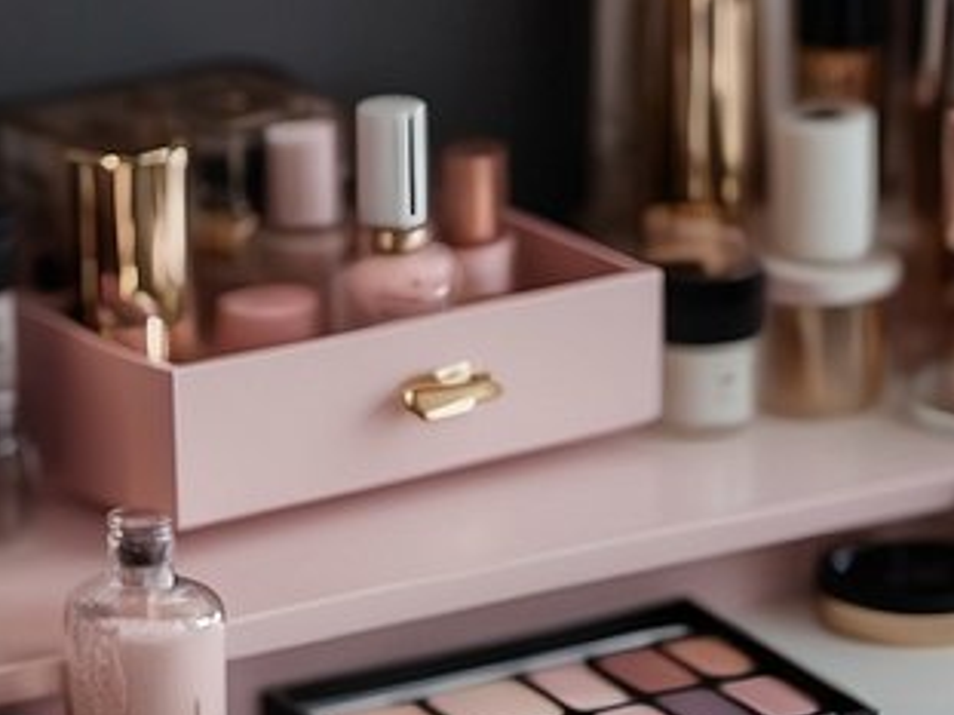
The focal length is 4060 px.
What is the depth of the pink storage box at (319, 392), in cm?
191.4
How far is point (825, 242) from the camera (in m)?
2.078
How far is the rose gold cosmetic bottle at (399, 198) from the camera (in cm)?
192.8
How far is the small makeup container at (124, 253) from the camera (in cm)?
191.6
